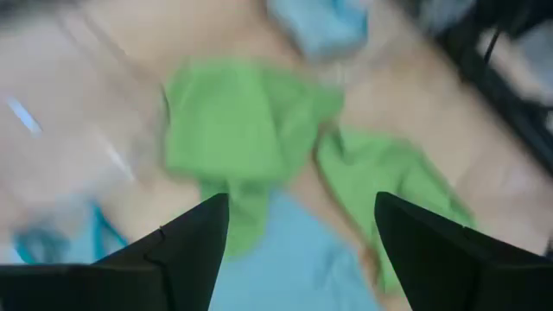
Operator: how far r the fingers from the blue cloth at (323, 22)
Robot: 0.375 metres
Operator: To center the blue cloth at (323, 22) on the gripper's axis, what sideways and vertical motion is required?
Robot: 0.055 metres to the right and 0.103 metres up
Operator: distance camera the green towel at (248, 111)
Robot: 0.325 metres
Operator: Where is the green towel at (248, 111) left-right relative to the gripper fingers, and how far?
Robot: 0.046 metres to the left
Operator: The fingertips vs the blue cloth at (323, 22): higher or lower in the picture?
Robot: lower
